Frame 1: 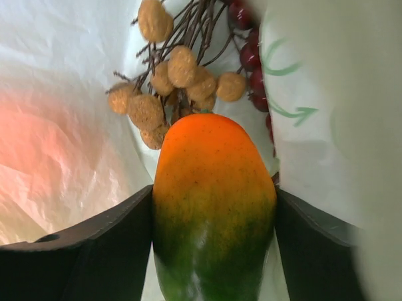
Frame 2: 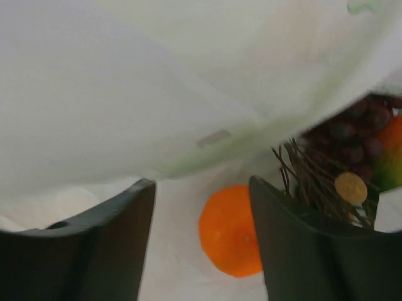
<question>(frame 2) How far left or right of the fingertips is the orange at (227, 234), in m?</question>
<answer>0.023 m right</answer>
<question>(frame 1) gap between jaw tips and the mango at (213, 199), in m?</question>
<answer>approx. 0.036 m</answer>
